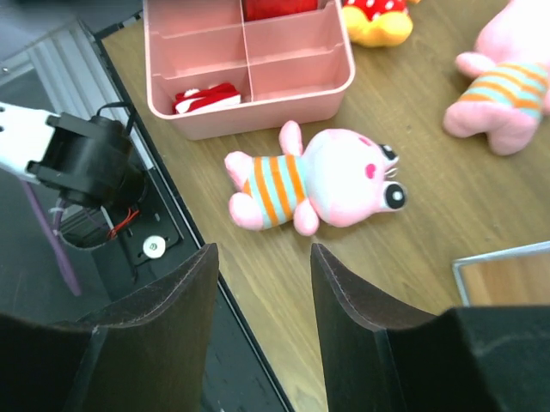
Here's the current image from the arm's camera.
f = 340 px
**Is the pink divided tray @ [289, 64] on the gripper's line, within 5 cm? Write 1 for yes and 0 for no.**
0

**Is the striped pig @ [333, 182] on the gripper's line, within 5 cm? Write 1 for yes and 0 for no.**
0

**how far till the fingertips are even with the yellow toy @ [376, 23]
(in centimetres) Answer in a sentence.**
The yellow toy @ [376, 23] lies ahead of the gripper tips, along the gripper axis, by 36.3 cm.

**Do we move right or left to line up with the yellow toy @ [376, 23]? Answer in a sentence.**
Relative to the end effector, the yellow toy @ [376, 23] falls on the right.

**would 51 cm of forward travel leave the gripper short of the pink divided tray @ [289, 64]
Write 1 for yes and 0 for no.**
0

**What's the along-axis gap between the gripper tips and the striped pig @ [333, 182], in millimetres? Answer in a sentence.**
Ignoring sideways offset, the striped pig @ [333, 182] is ahead of the fingertips along the approach axis by 159 mm.

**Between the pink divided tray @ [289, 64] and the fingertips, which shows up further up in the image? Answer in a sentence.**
In the image, the pink divided tray @ [289, 64] appears further up.

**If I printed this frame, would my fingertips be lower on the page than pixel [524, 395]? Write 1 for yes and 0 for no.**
0.

